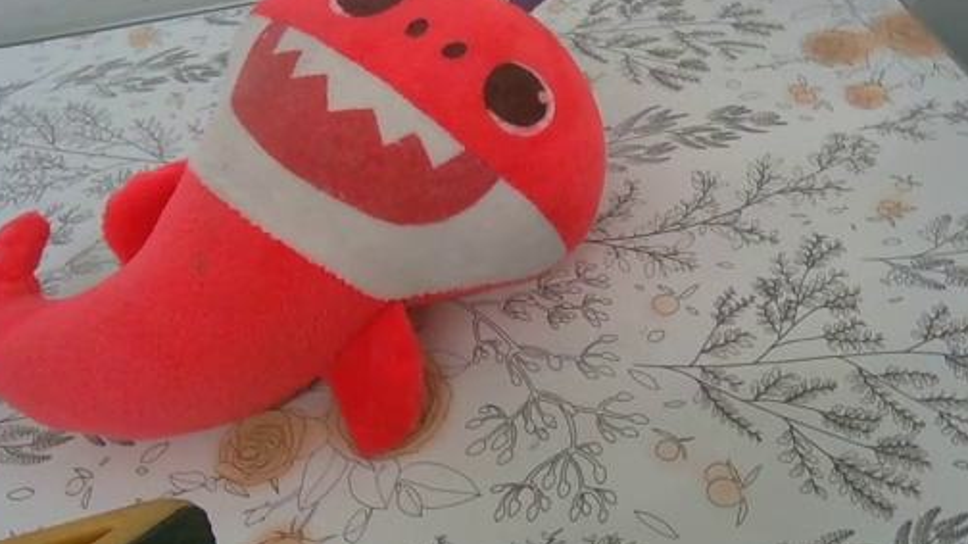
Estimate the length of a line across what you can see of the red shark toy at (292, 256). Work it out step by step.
Actual size ~ 18.1 cm
Edge pixels: (92, 431), (551, 30)
Size in the image = sqrt((551 - 92)**2 + (431 - 30)**2) = 609 px
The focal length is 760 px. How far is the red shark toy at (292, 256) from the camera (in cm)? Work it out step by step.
Depth = focal length * actual size / size in the image = 760 * 18.1 / 609 = 22.6 cm
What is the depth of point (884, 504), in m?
0.212
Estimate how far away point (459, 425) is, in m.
0.237
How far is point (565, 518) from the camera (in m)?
0.215
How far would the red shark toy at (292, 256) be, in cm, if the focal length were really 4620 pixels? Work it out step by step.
Depth = focal length * actual size / size in the image = 4620 * 18.1 / 609 = 137.3 cm
